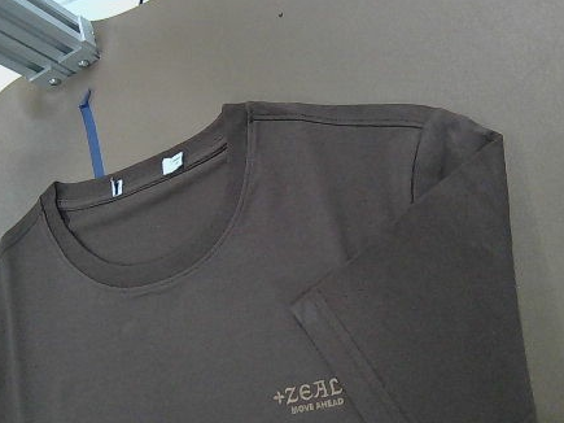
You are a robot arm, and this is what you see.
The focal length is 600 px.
am i right that the surface at (205,262) is further from camera than the surface at (527,367)
Yes.
am i right that the surface at (12,300) is further from camera than the surface at (387,121)
Yes.
So is the surface at (278,262) further from the camera than 200mm, would you say?
Yes.
Depth estimate for the surface at (328,280), please. Reply in plain English.
382mm, roughly.
